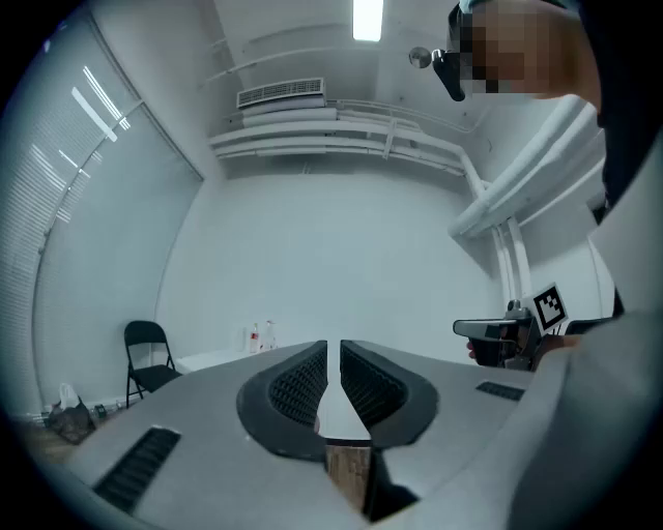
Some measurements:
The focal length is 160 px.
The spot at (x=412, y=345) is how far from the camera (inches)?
It's about 43.9 inches away.
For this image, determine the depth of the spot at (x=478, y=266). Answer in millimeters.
I'd estimate 1314 millimeters.
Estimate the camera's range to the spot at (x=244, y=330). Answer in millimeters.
1135 millimeters.
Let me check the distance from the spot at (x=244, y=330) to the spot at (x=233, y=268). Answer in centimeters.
Close to 61.3 centimeters.
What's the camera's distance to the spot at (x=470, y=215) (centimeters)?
About 114.6 centimeters.
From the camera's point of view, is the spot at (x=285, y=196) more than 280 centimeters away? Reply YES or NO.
NO.
